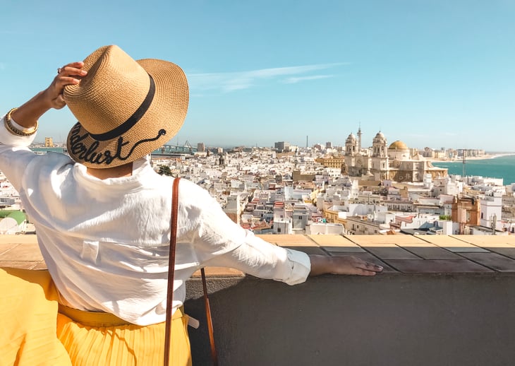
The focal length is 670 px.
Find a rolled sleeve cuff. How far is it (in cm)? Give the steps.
Location: (298, 266)
Edge pixels: (298, 251), (298, 283)
Apparent size = 283 - 251 = 32 px
True size ≈ 9.5 cm
Depth = focal length × true size / apparent size = 670 × 9.5 / 32 = 198.9 cm
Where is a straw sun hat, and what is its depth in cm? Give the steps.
Location: (124, 108)
Edge pixels: (68, 150), (179, 67)
Apparent size = √((179 - 68)² + (150 - 67)²) = 139 px
True size ≈ 34.9 cm
Depth = focal length × true size / apparent size = 670 × 34.9 / 139 = 168.2 cm
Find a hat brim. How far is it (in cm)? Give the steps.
Location: (144, 128)
Edge pixels: (84, 164), (187, 81)
Apparent size = √((187 - 84)² + (164 - 81)²) = 132 px
True size ≈ 34.0 cm
Depth = focal length × true size / apparent size = 670 × 34.0 / 132 = 172.6 cm
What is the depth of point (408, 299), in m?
2.267
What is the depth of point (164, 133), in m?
1.718
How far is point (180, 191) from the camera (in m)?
1.691
